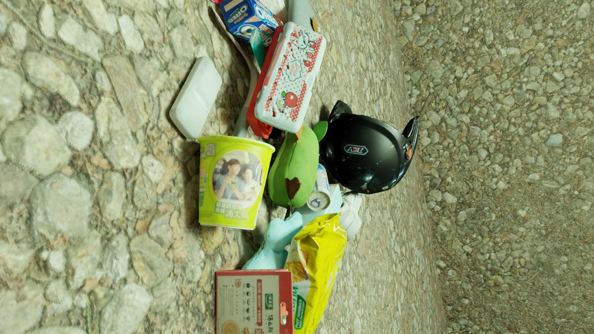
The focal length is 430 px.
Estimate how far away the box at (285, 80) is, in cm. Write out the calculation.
Edges: (302, 26), (266, 138)
Real span ≈ 19.9 cm
Apparent span = √((302 - 266)² + (138 - 26)²) = 118 px
Distance = focal length · real span / apparent span = 430 · 19.9 / 118 = 72.5 cm
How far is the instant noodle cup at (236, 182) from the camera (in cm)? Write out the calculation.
Edges: (237, 136), (237, 228)
Real span ≈ 13.2 cm
Apparent span = 228 - 136 = 92 px
Distance = focal length · real span / apparent span = 430 · 13.2 / 92 = 61.7 cm
